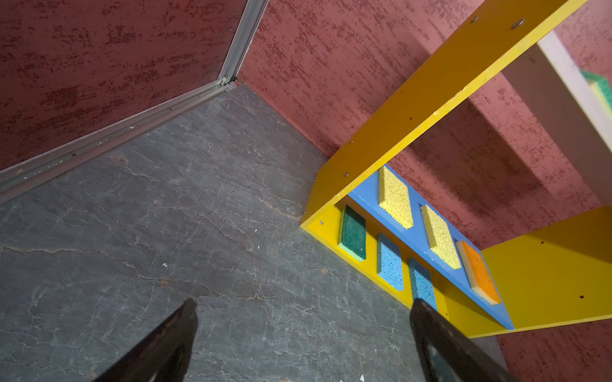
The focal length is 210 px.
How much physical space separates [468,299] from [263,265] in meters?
0.573

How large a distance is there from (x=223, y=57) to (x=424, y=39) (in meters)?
0.500

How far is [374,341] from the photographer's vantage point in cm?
41.2

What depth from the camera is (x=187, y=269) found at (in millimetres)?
289

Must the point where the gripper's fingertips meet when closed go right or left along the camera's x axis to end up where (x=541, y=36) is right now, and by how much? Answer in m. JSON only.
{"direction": "right", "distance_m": 0.232}

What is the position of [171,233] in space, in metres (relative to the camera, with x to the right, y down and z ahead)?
(-0.184, 0.058, 0.300)

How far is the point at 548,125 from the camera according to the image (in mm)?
382

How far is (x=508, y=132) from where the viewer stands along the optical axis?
1.756 feet

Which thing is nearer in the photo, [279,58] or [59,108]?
[59,108]

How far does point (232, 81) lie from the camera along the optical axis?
62.5 centimetres

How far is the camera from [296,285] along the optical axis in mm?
374

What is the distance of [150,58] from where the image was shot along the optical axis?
359 millimetres

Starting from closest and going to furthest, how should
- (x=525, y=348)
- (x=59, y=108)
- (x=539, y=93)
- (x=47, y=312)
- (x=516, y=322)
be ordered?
(x=47, y=312) < (x=59, y=108) < (x=539, y=93) < (x=516, y=322) < (x=525, y=348)

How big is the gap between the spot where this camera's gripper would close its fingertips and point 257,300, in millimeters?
260

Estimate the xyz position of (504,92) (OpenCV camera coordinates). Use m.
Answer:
(0.461, -0.209, 0.493)

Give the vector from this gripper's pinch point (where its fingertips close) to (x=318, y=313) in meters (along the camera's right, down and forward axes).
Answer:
(0.027, 0.149, 0.278)

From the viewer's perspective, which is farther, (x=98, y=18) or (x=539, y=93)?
(x=539, y=93)

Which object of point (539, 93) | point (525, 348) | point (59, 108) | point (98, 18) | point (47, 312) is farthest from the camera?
point (525, 348)

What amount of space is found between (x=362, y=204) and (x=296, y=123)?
1.300 ft

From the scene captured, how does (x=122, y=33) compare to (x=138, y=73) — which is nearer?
(x=122, y=33)

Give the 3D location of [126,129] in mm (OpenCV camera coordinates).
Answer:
(-322, -103, 391)

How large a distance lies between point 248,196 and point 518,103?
0.642 metres

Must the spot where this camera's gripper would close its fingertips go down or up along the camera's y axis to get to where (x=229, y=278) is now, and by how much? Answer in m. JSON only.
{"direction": "down", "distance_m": 0.071}

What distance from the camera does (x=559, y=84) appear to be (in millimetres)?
237

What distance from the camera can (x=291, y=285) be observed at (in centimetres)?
37.0

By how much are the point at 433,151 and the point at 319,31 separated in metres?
0.431

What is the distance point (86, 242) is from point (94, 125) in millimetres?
208
